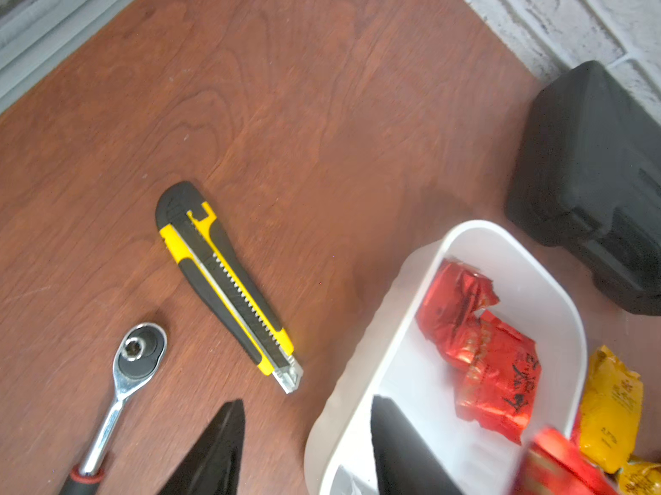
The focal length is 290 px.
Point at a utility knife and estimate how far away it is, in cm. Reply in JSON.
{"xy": [225, 289], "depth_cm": 20.6}
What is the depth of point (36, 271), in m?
0.188
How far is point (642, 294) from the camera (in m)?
0.315
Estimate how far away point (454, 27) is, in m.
0.357
